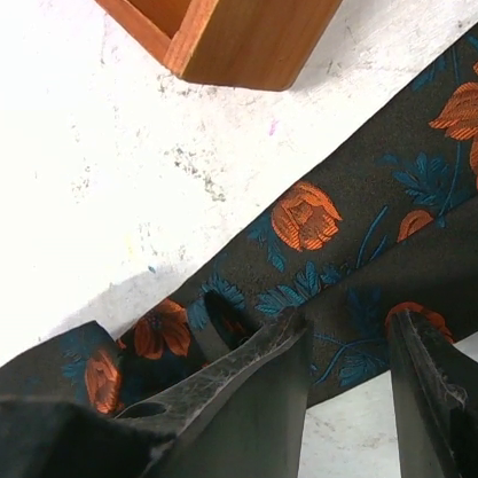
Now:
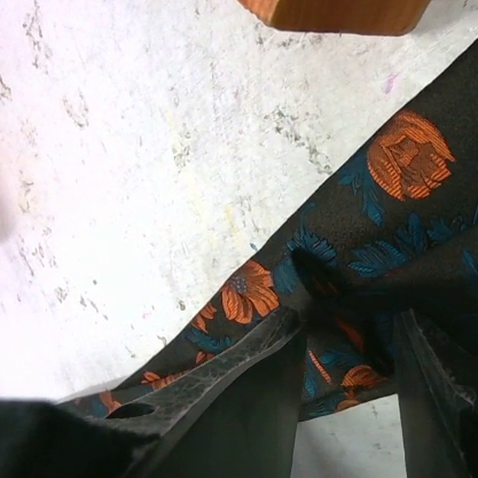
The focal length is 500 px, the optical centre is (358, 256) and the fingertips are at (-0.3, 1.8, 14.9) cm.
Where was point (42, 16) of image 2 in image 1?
out of view
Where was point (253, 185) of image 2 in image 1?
[152, 212]
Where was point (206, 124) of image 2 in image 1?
[108, 159]
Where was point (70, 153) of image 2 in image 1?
out of view
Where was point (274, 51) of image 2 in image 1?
[175, 98]
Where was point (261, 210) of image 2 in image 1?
[160, 235]
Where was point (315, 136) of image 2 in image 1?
[211, 170]
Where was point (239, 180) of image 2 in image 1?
[138, 208]
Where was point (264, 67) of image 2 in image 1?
[165, 111]
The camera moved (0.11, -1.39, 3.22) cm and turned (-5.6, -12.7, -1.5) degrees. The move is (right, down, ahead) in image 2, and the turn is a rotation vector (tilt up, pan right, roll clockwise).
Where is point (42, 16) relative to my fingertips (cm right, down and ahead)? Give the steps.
Same point in image 1: out of view, so can't triangulate
Depth by eye ≈ 24.0 cm
Right of the camera ≈ -15.4 cm
Down from the camera ≈ -11.7 cm
From the fingertips = (right, down, depth) - fingertips = (-15.4, -11.7, 24.0) - (-0.3, 1.8, 14.9) = (-15.1, -13.5, 9.1) cm
Between the fingers? no
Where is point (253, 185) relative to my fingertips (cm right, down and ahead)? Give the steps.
Same point in image 1: (152, 212)
Lens distortion: small
Without the rotation = (152, 212) rotated by (5.6, 12.7, 1.5) degrees = (273, 163)
Disparity in y = 163 - 185 = -22 px
Pixels from centre = 163 - 256 = -93 px
Depth = (focal length · move down - pixels from centre · move ahead) / disparity = (500 · (-1.39) - (-93) · 3.22) / (-22) = (-695 - (-299.46)) / (-22) = -395.54 / (-22) = 18.0 cm
Right of the camera = (x - centre x) · depth / focal length = (253 - 358) · 18.0 / 500 = -3.8 cm
Down from the camera = (y - centre y) · depth / focal length = (185 - 256) · 18.0 / 500 = -2.6 cm
From the fingertips = (right, down, depth) - fingertips = (-3.8, -2.6, 18.0) - (-0.3, 1.8, 14.9) = (-3.5, -4.4, 3.1) cm
Between the fingers? no
